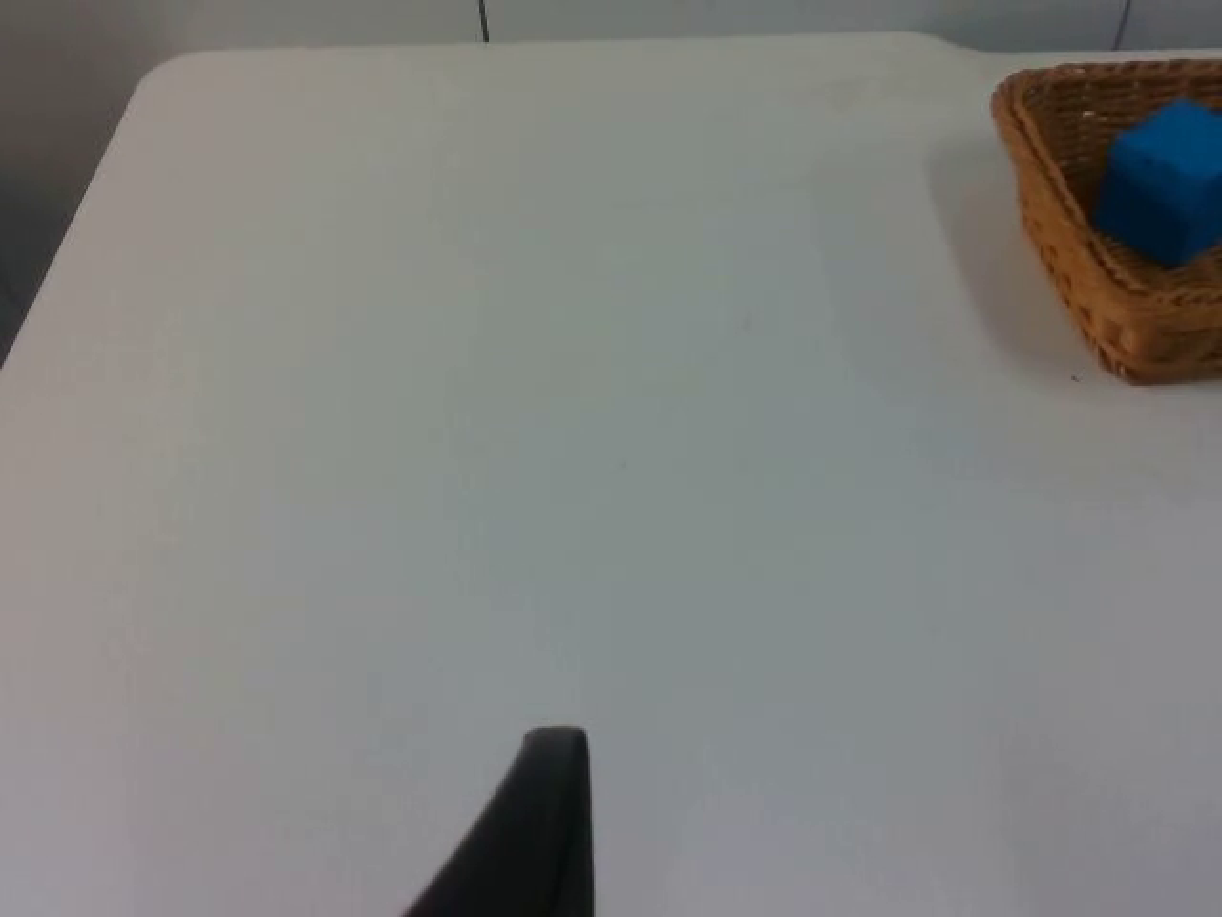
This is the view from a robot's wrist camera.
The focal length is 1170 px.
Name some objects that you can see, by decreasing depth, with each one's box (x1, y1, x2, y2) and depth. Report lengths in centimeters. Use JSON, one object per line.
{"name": "blue cube", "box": [1092, 101, 1222, 267], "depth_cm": 54.0}
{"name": "brown wicker basket", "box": [991, 59, 1222, 382], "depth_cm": 48.3}

